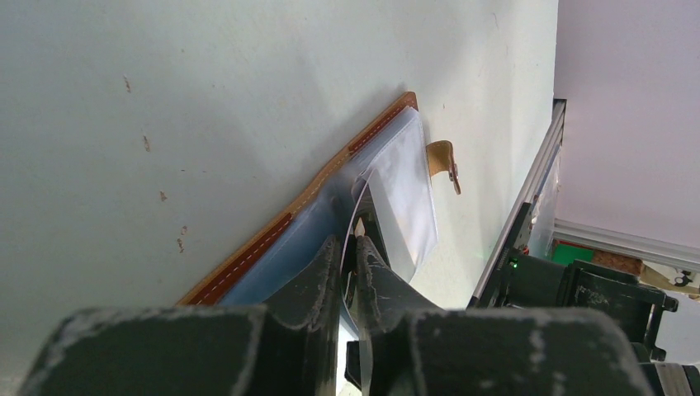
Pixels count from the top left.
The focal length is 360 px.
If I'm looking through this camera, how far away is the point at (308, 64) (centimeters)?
13.2 centimeters
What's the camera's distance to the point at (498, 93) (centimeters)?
30.8 centimeters
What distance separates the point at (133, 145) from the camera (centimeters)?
9.1 centimeters
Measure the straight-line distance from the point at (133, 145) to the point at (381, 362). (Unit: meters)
0.082 meters
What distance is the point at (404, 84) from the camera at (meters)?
0.187 meters
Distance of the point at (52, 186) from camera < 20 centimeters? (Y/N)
Y
